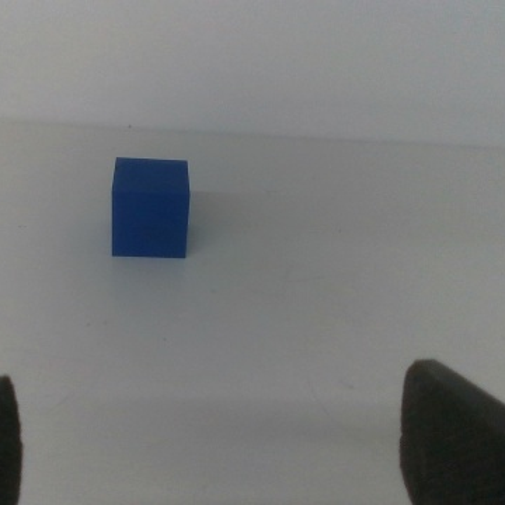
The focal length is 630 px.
How far is the blue cube near <152, 208> from the end effector fingertips in cm? Answer in JSON.
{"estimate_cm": 30.2}

